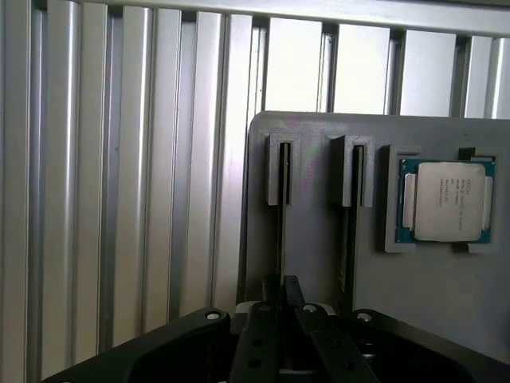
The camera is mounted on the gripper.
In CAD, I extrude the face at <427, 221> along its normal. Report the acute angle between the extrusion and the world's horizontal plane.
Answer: 88 deg
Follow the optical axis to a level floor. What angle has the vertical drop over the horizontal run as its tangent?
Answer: 87 deg
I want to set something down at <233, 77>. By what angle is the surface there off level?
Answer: 0 deg
